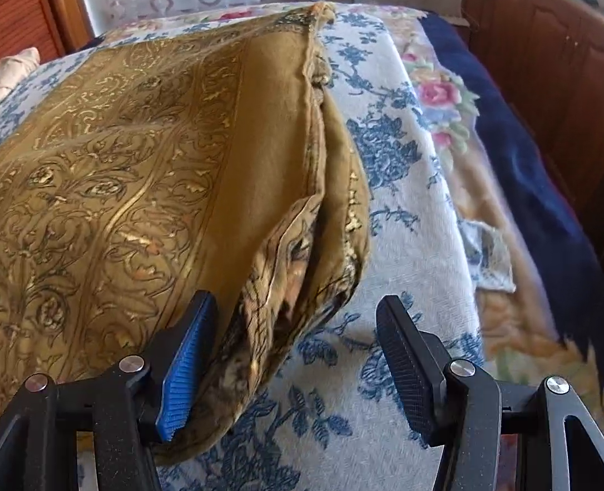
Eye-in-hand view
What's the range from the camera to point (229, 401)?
3.7 inches

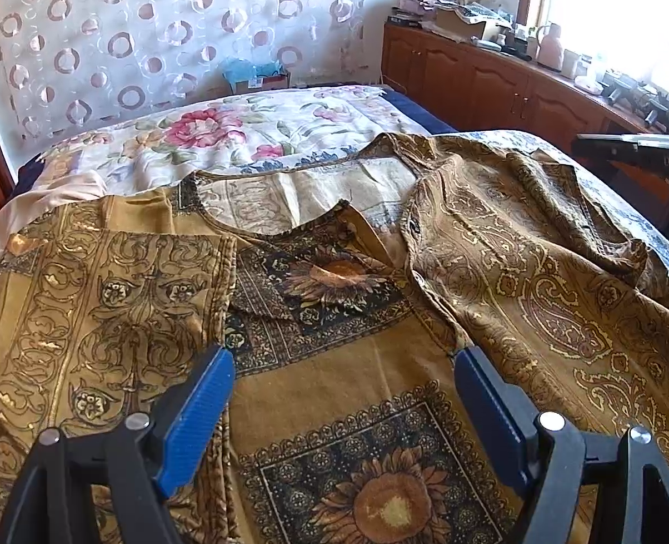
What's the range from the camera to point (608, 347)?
6.6 inches

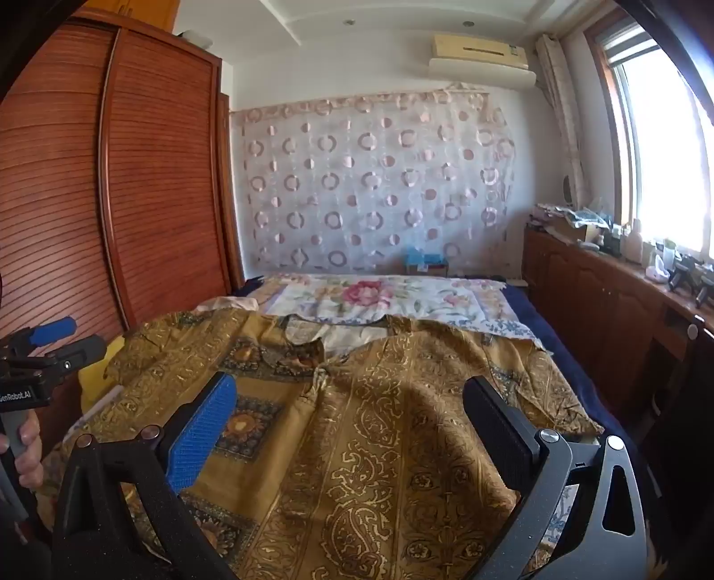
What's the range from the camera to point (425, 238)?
81.0 inches

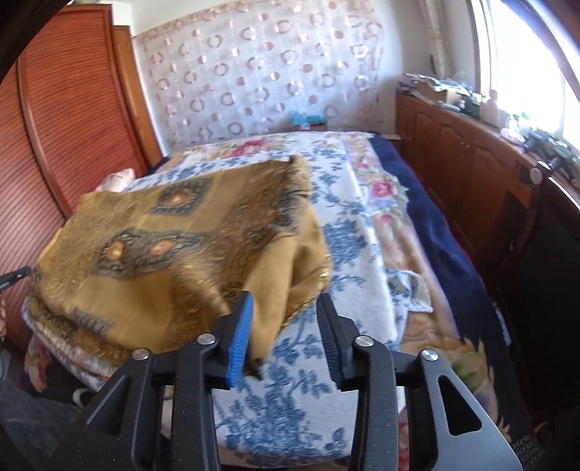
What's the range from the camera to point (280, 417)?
4.4 inches

